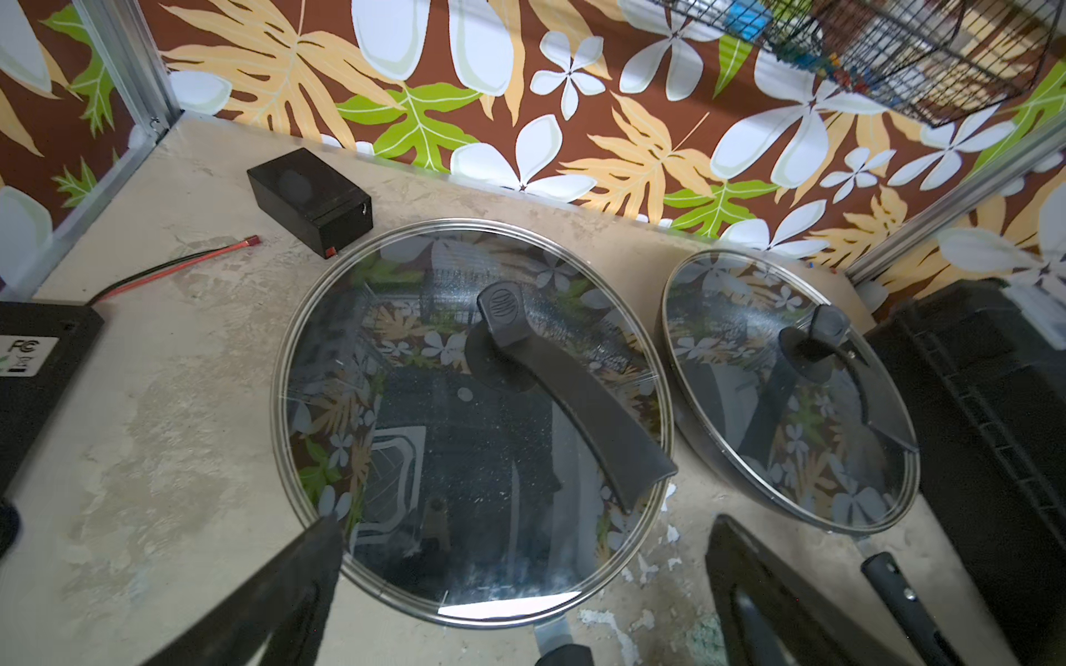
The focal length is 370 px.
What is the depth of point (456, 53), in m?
0.451
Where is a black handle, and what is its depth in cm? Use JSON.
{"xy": [634, 461], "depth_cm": 19.1}
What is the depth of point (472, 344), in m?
0.271
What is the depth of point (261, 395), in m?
0.318
